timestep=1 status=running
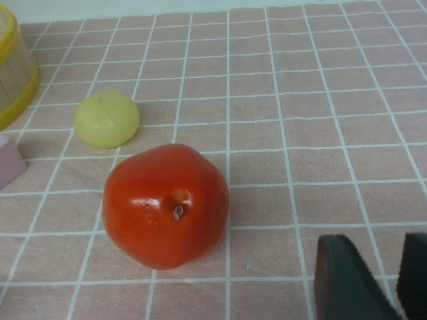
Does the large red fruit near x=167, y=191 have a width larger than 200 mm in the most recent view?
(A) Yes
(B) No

B

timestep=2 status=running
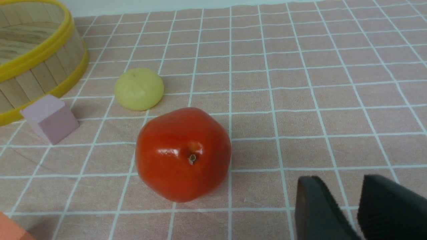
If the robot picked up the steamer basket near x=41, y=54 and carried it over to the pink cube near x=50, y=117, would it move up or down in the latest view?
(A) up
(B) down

B

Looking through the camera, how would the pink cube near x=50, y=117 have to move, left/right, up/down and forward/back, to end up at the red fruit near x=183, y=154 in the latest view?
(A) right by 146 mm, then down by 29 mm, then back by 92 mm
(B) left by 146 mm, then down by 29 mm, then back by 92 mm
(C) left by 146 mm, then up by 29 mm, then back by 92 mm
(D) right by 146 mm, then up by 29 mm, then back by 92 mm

A

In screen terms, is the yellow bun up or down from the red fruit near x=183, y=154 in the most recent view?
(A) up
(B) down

A

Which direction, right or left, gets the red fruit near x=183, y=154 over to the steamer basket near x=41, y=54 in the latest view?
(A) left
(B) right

A

